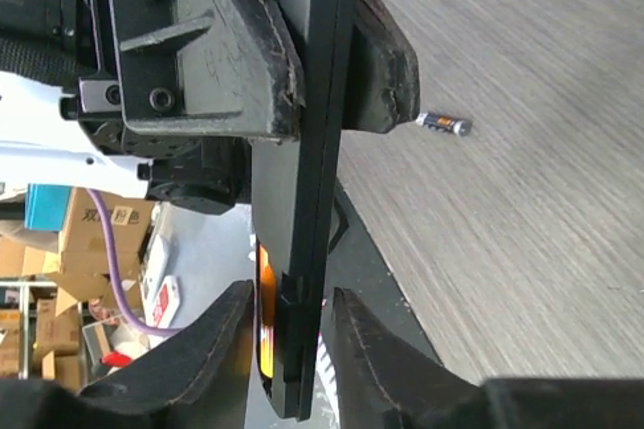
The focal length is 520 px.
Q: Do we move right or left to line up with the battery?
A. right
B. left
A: A
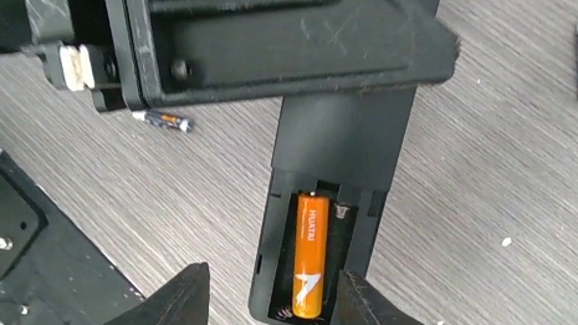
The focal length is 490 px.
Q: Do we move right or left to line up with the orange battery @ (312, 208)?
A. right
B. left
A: A
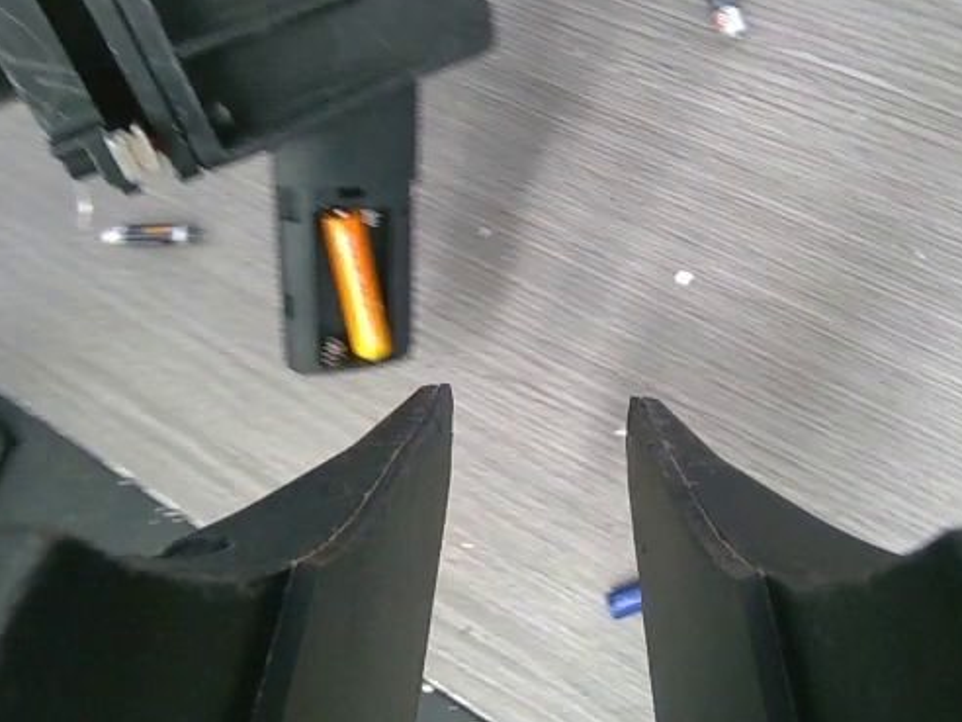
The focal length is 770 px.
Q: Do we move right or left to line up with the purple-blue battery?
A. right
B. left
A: A
